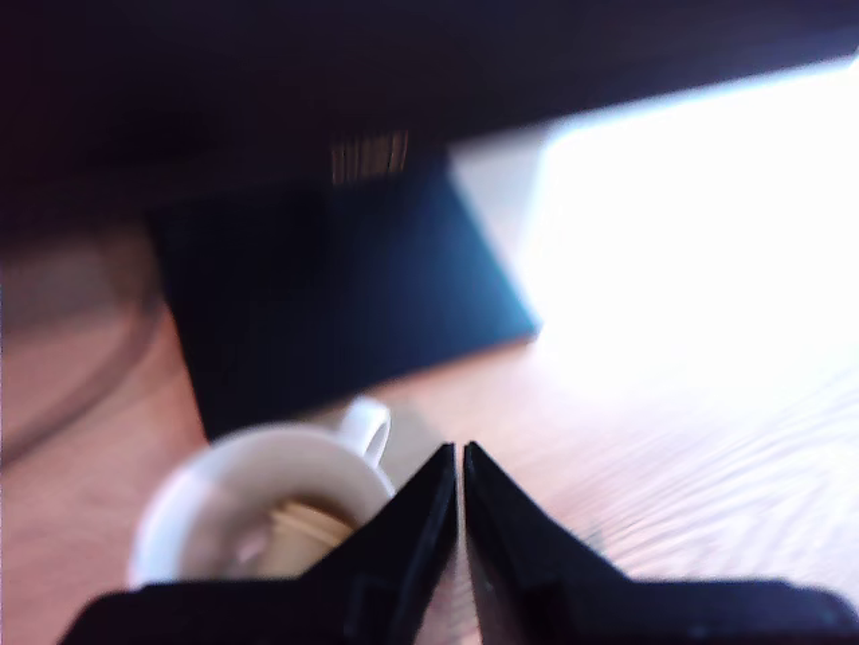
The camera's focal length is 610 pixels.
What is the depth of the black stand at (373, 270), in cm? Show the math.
True size ≈ 18.4 cm
Endpoints: (177, 327), (481, 239)
Size in pixels = √((481 − 177)² + (327 − 239)²) = 316 px
Depth = focal length × true size ÷ size in pixels = 610 × 18.4 ÷ 316 = 35.5 cm
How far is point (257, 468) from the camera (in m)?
0.23
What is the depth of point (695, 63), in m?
0.27
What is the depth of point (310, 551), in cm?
23.6
